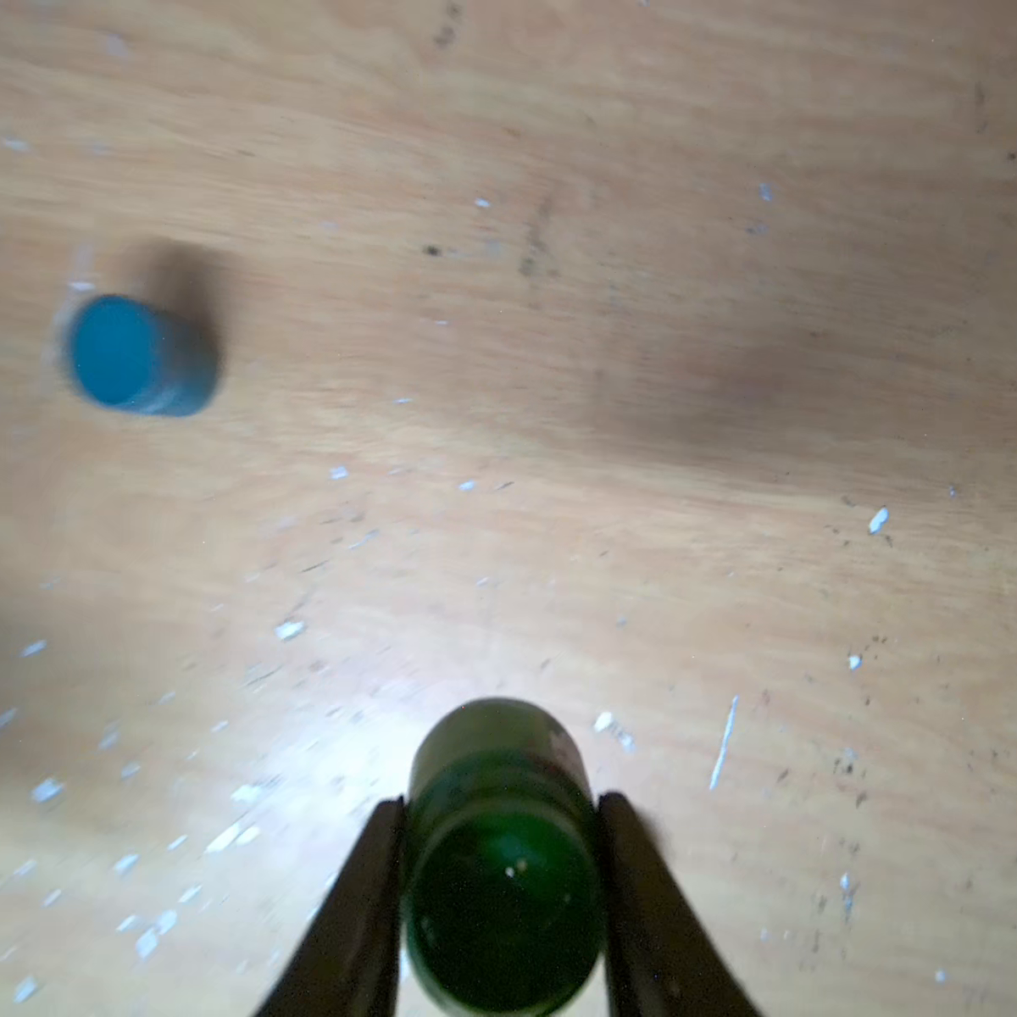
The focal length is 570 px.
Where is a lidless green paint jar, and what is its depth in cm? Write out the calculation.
Position in the image: (504, 891)
Edges: (405, 857), (596, 857)
Apparent span = 596 - 405 = 191 px
Physical span ≈ 2.6 cm
Depth = focal length × physical span / apparent span = 570 × 2.6 / 191 = 7.8 cm
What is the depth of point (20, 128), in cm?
20.7
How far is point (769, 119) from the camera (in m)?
0.186
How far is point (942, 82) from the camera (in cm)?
18.2
